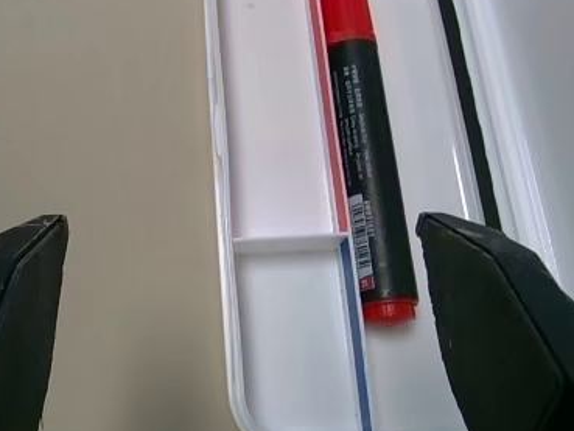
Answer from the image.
[request] Point (515,30) is how far from the camera? (in m) Answer in a sentence.
[reply] Point (515,30) sits about 0.205 meters away.
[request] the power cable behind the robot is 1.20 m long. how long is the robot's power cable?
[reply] the power cable is 1.20 m long.
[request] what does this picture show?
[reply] a marker with a dark body and red ends lies in a white divided container, with dark gripper fingers on either side of the view.
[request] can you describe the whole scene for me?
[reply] a white container with compartments sits next to a plain beige surface, and a dark marker with red ends rests in one of its sections. thin red and blue strips run along a divider, and the other compartments in view look empty. two dark gripper fingers poke in from the left and right.
